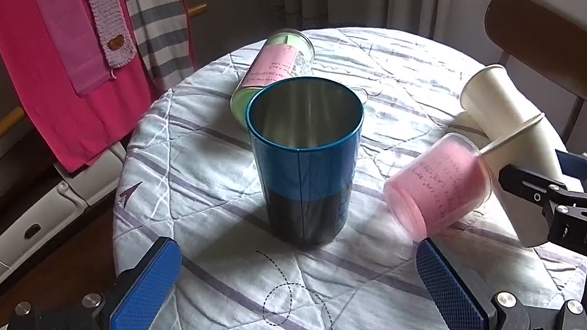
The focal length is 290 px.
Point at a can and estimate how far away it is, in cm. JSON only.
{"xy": [286, 55], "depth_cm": 28.8}
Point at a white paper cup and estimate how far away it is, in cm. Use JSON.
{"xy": [528, 147], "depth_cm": 14.4}
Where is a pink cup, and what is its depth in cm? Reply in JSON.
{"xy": [445, 183], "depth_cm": 17.7}
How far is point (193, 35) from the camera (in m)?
1.18
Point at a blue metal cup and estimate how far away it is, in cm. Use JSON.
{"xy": [304, 124], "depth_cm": 18.8}
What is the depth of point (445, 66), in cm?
36.7
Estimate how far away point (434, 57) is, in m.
0.39
